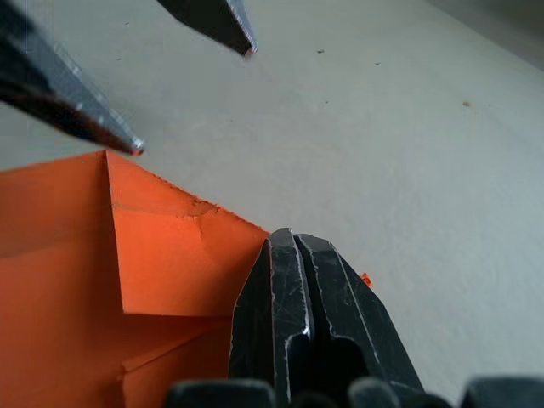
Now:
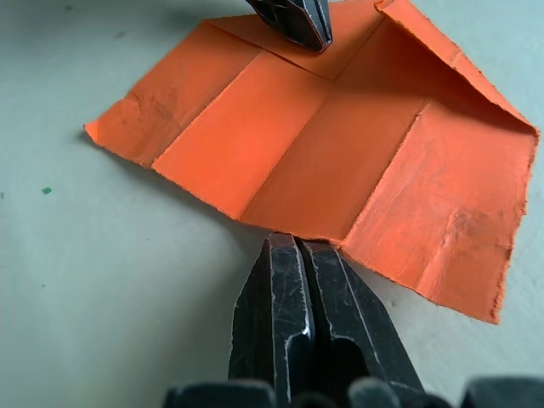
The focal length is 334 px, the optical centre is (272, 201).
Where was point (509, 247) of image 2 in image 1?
out of view
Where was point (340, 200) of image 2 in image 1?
out of view
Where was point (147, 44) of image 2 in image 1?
out of view
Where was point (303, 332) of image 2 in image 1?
on the gripper
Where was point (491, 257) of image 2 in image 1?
out of view
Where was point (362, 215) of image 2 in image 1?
out of view
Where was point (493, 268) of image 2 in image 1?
out of view
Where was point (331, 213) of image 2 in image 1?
out of view
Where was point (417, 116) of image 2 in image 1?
out of view
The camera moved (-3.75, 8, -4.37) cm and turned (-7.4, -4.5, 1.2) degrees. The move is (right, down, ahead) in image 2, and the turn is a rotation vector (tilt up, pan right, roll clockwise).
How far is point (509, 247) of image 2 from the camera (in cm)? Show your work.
In image 1: out of view, so can't triangulate
Estimated depth ≈ 9.2 cm
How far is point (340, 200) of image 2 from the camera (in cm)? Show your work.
In image 1: out of view, so can't triangulate
Estimated depth ≈ 9.9 cm
